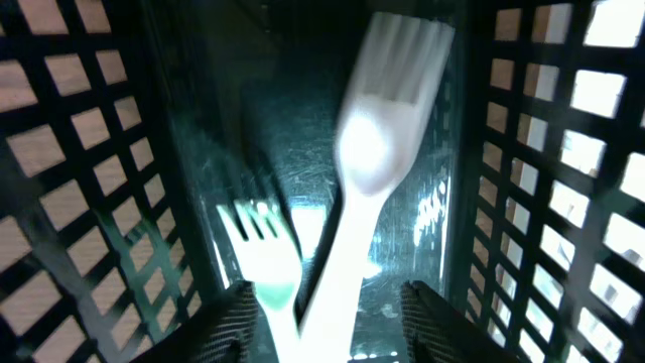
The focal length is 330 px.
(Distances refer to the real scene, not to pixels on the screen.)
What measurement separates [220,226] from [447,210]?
8.9cm

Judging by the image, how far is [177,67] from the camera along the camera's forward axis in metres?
0.103

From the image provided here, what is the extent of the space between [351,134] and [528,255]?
0.063 metres

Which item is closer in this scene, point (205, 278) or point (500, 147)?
point (500, 147)

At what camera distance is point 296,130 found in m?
0.112

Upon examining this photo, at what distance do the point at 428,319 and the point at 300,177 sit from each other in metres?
0.067

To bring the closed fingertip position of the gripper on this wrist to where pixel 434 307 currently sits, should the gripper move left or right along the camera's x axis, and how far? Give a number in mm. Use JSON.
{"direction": "right", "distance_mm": 25}

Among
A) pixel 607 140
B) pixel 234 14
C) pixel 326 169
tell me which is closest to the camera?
pixel 607 140

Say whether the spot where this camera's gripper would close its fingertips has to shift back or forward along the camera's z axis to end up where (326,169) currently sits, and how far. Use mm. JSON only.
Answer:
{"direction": "forward", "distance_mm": 24}

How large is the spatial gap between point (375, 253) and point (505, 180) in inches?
2.31

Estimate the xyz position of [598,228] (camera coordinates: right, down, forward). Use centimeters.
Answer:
(5.9, 1.0, 7.0)

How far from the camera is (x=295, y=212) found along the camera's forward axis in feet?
0.414

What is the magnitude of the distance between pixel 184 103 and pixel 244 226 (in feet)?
0.161

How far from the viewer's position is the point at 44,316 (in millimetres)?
62

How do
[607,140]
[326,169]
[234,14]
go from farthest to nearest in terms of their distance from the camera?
[326,169] > [234,14] > [607,140]

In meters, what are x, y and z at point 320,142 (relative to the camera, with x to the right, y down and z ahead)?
(-0.001, -0.014, 0.115)

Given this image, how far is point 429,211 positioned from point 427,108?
0.042 meters

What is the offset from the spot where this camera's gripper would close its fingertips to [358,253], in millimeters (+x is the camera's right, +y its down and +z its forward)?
(14, -6, 31)

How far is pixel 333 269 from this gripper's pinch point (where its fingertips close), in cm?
3.4

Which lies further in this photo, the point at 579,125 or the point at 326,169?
the point at 326,169

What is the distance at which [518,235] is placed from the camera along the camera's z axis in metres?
0.096

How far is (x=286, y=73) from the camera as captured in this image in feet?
0.345

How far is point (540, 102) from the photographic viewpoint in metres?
0.081

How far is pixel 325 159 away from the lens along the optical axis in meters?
0.118

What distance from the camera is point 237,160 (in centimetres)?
11.7

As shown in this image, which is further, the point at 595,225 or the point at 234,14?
the point at 234,14

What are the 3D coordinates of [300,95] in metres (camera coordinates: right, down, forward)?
(-0.008, -0.029, 0.108)
